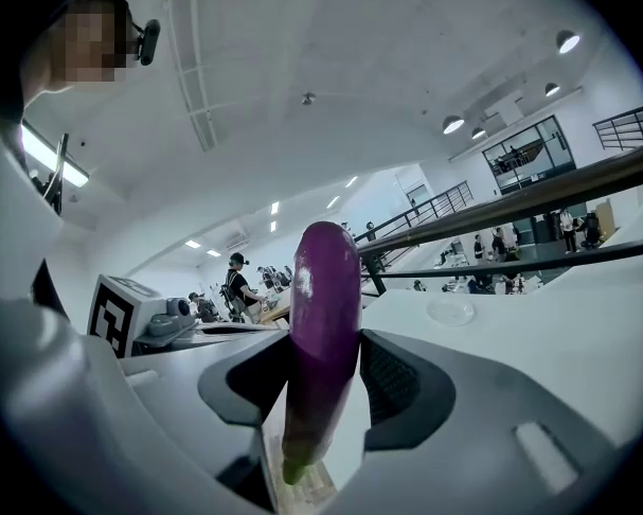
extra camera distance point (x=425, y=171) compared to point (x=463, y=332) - 371 centimetres
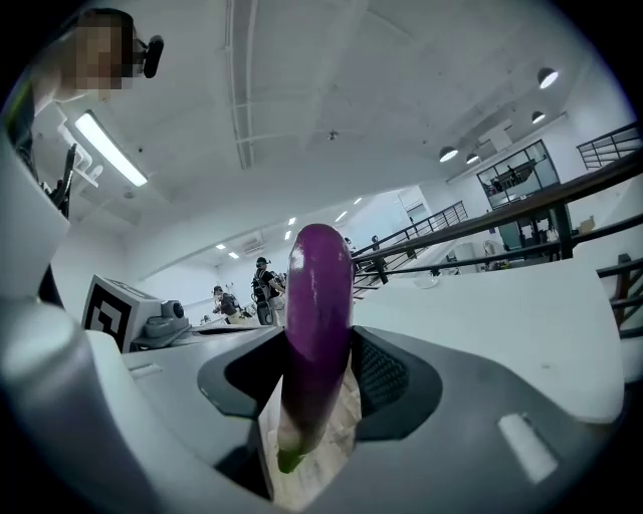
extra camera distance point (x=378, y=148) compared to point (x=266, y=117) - 156 centimetres
